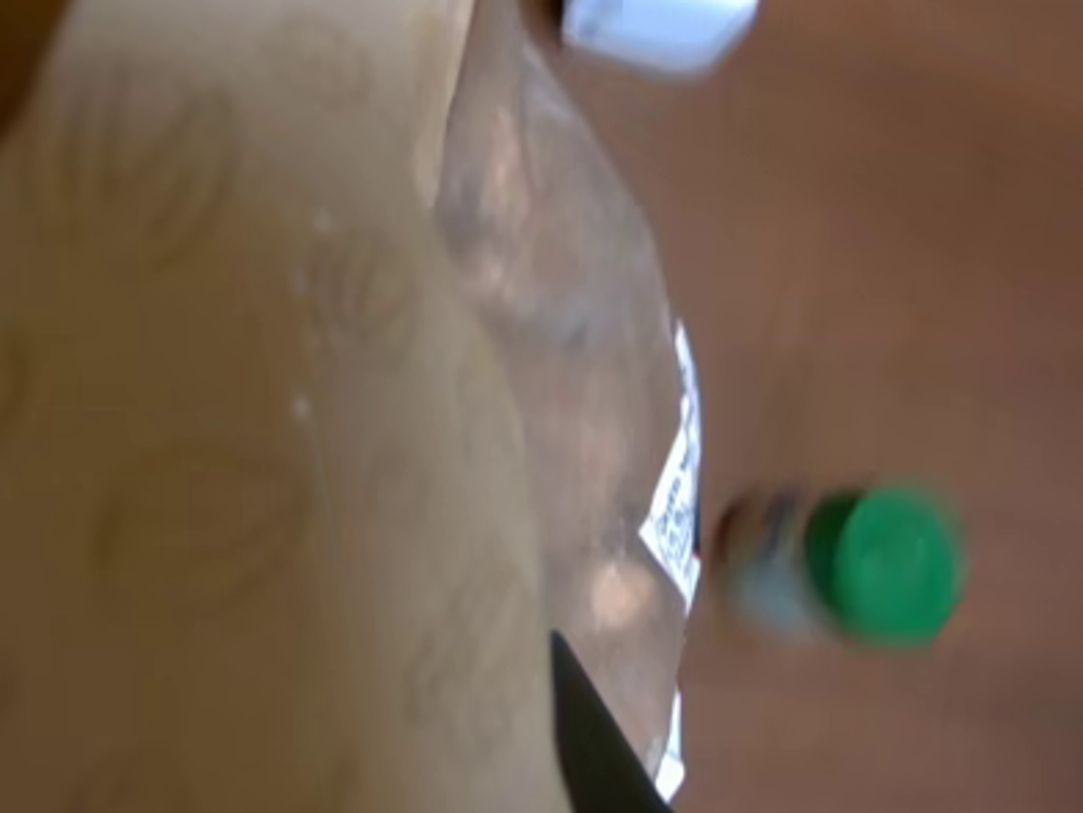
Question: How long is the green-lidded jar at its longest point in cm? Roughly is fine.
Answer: 10

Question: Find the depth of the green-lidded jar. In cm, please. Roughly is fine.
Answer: 36

